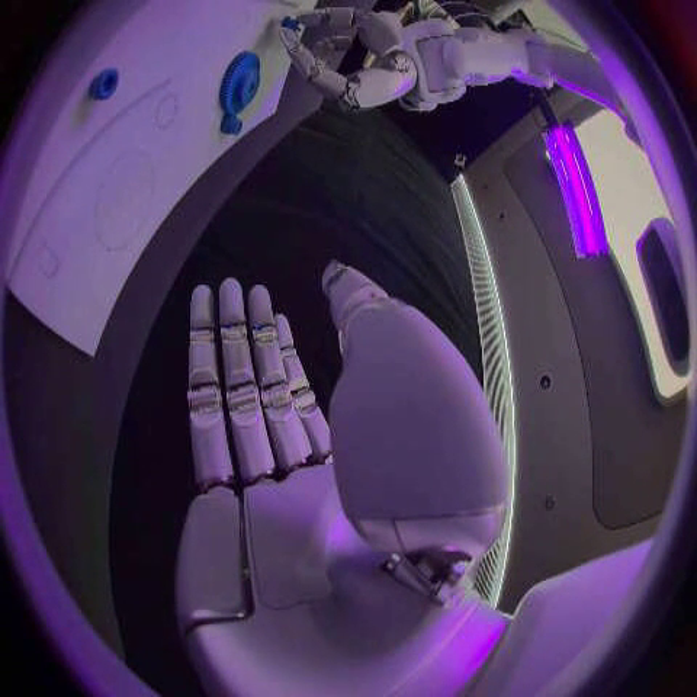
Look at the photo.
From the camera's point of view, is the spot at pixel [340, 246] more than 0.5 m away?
Yes.
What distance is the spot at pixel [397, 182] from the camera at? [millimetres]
It's roughly 1338 mm from the lens.
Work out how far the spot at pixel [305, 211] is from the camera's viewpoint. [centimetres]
It's about 79.8 cm away.
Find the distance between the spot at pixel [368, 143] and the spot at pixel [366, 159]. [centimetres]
Estimated: 25.6 cm.
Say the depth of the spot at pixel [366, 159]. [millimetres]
1183 mm from the camera.
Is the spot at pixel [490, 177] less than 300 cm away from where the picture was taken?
Yes.
